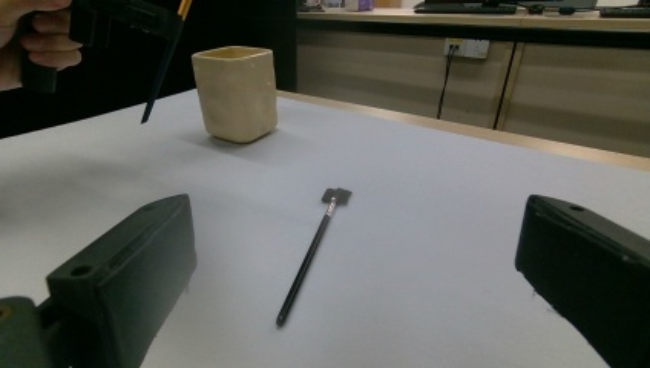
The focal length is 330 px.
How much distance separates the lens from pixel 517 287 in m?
0.227

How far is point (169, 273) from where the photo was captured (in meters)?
0.074

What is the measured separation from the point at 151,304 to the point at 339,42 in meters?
1.743

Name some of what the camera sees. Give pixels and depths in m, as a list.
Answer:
- black brush (310, 253): 0.255 m
- cup (233, 91): 0.401 m

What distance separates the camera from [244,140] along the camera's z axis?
1.437ft

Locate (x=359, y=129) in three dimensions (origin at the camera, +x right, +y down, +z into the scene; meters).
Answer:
(0.051, -0.078, 0.484)

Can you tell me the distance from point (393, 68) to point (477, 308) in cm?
150.6

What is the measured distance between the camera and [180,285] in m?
0.079

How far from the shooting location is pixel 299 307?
217 mm

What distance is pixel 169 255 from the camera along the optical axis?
0.074m

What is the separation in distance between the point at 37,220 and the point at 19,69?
0.135m

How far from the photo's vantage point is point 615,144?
1261 millimetres

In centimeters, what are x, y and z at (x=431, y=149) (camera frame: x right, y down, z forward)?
(13.5, -4.3, 42.2)

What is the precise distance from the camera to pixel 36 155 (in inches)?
16.82

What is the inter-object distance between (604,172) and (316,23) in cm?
119.7

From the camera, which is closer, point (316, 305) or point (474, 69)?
point (316, 305)

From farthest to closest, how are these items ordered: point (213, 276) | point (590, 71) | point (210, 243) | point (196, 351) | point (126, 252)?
point (590, 71) → point (210, 243) → point (213, 276) → point (196, 351) → point (126, 252)

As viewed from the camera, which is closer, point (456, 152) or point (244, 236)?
point (244, 236)
